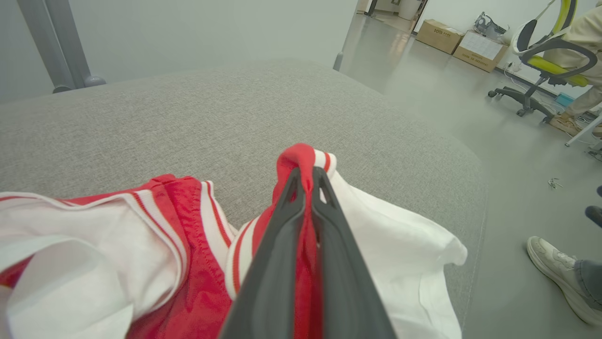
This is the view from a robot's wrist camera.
> How much distance separates the camera from point column 201, row 101 in cm?
26.3 cm
> Which is farther away in this picture, point column 506, row 70 or point column 61, row 116?
Point column 506, row 70
> Measured from the camera, is point column 239, row 144 farther than point column 232, row 197?
Yes
